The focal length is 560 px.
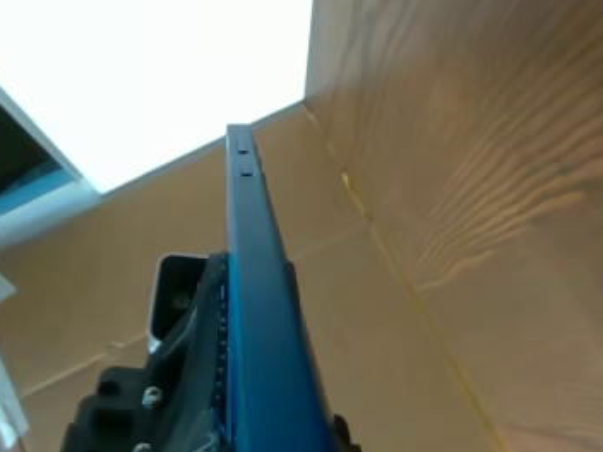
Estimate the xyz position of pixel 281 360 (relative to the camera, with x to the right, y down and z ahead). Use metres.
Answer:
(-0.003, 0.021, 0.086)

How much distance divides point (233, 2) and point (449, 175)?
290mm

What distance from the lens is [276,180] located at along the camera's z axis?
0.858 m

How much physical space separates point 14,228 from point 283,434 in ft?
2.840

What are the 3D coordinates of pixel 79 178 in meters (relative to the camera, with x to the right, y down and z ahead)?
(-0.322, -0.068, 0.781)

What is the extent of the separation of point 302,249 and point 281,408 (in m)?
0.750

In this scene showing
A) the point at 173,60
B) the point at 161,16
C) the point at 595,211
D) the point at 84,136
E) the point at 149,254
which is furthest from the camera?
the point at 149,254

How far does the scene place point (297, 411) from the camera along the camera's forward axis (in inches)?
3.03

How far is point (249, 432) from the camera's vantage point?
7.3 cm

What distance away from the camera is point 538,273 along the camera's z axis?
47.1 centimetres

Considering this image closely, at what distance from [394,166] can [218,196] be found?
298 millimetres

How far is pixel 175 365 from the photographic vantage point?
0.536 feet

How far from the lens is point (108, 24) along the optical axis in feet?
1.760

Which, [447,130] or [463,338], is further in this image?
[463,338]

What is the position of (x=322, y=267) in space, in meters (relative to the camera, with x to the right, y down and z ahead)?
(0.029, 0.062, 0.820)

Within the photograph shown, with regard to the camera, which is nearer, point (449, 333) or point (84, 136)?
point (84, 136)

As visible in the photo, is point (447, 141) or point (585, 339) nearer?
point (585, 339)

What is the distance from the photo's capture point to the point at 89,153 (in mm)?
733

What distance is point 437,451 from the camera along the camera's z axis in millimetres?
758

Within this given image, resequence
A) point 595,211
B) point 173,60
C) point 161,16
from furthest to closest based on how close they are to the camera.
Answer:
point 173,60
point 161,16
point 595,211

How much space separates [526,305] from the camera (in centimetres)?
51.4

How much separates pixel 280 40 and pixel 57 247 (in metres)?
0.446

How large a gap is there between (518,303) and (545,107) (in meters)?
0.217
